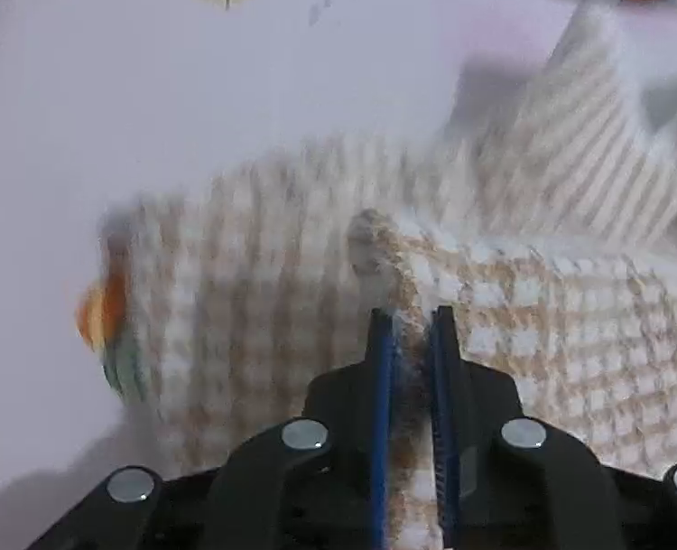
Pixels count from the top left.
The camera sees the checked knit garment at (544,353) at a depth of 16.5 centimetres.
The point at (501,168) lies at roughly 23.4 centimetres from the camera.
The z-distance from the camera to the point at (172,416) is 15.1 centimetres.
